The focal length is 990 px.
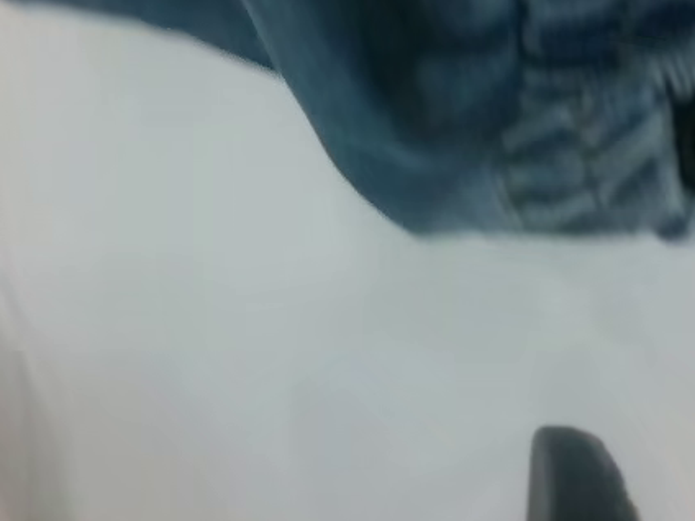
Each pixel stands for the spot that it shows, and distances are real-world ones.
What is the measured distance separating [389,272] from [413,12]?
10.1 centimetres

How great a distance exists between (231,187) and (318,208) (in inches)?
1.45

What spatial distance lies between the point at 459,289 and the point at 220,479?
0.176 metres

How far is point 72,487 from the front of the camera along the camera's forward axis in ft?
1.680

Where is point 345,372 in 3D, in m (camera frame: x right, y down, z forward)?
(-0.001, 0.037, 0.332)

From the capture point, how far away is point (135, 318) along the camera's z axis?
0.402 metres

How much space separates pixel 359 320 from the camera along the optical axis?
0.316m

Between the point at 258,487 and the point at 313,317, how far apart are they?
0.332 ft

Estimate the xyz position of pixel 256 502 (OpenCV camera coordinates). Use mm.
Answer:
(-36, 97, 404)

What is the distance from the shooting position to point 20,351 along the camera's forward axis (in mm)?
483

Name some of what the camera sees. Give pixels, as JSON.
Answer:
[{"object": "ruched band", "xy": [597, 72]}]

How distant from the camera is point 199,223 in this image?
0.346 m

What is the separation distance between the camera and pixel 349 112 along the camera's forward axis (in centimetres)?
21.4

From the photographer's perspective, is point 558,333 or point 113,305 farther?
point 113,305

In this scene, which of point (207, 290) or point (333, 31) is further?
point (207, 290)

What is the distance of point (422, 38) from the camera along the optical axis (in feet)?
0.704

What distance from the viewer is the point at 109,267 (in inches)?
15.68

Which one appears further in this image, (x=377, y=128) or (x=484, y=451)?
(x=484, y=451)
